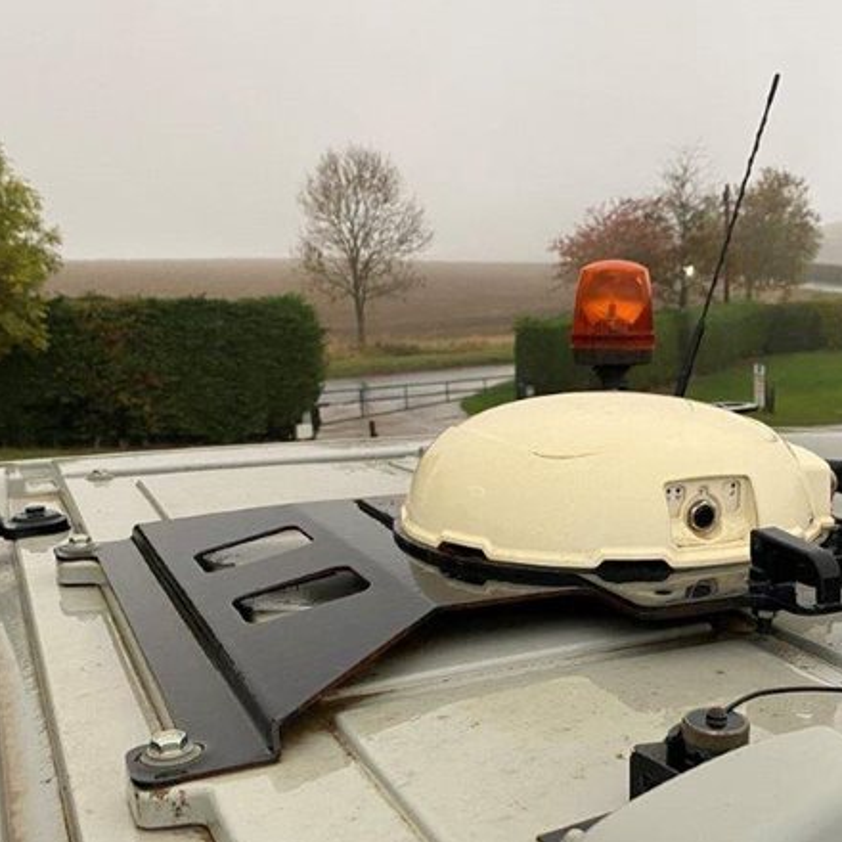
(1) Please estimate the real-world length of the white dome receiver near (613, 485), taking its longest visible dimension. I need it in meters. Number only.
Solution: 0.268
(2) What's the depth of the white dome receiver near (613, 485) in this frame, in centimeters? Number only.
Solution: 106.5
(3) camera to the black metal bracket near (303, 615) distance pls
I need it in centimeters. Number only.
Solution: 106.5
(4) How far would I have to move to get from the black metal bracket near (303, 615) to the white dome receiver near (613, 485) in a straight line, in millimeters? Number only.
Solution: 213
